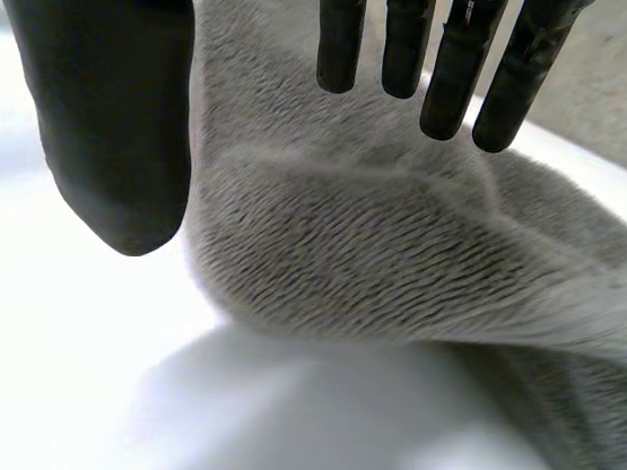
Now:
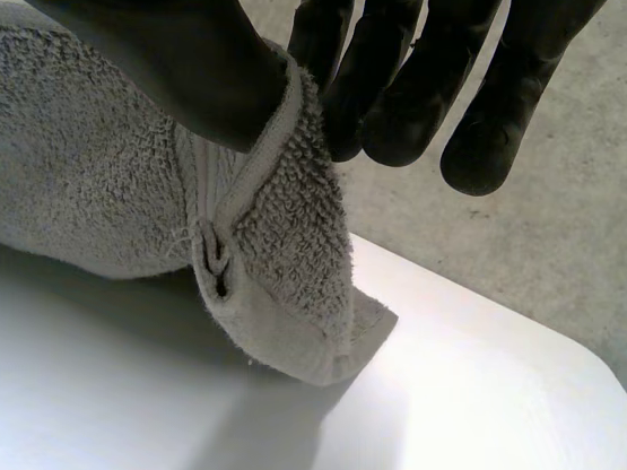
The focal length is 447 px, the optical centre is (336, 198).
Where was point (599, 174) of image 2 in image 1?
out of view
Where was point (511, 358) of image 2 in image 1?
out of view
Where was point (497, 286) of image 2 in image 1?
out of view
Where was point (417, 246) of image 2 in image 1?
out of view
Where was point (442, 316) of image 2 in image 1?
out of view
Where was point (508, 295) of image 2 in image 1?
out of view
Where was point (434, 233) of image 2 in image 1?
out of view
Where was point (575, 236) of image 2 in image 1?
out of view
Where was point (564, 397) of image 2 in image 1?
out of view
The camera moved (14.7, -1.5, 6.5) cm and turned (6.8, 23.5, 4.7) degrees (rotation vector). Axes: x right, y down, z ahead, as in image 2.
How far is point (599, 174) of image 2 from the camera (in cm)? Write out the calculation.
Match in image 1: out of view, so can't triangulate
Depth by eye: about 59.8 cm
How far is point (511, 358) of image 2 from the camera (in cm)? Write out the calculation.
Match in image 1: out of view, so can't triangulate
Depth by eye: about 50.5 cm
